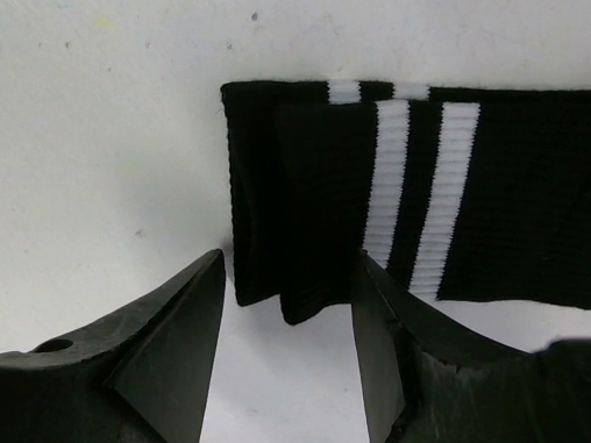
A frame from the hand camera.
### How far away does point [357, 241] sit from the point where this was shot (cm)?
14.6 centimeters.

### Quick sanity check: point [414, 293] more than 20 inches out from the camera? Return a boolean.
False

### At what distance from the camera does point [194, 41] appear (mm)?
117 millimeters.

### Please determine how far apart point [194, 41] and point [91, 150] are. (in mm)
46 millimeters.

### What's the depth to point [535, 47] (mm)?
118 millimeters.

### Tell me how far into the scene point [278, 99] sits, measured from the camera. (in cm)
12.2 centimeters.

